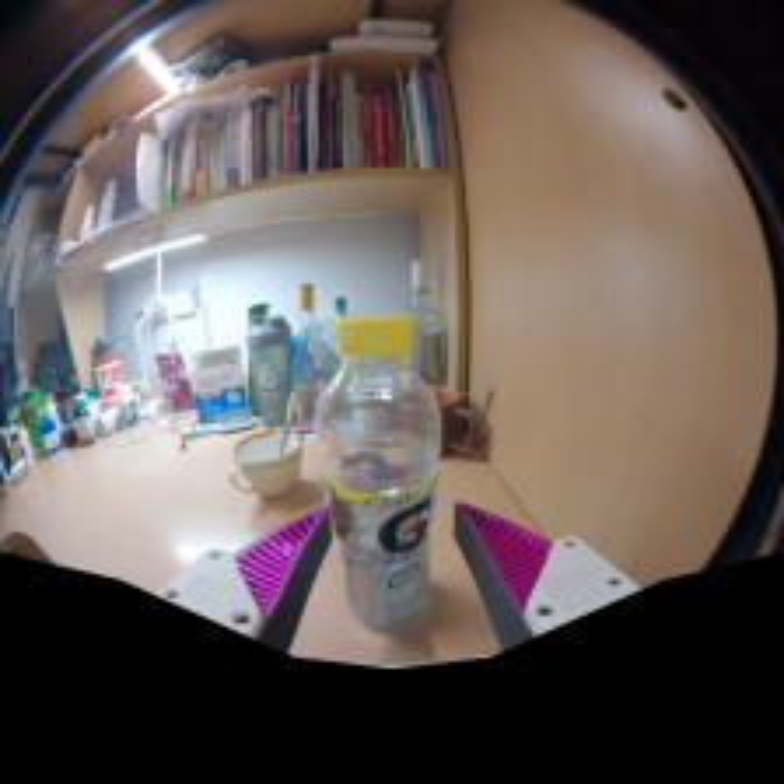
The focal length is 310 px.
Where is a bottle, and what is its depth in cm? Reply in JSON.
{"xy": [376, 421], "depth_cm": 15.0}
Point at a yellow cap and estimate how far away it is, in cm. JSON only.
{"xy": [358, 337], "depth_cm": 14.8}
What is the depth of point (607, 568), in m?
0.067
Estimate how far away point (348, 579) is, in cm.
19.0
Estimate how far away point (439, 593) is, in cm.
23.2
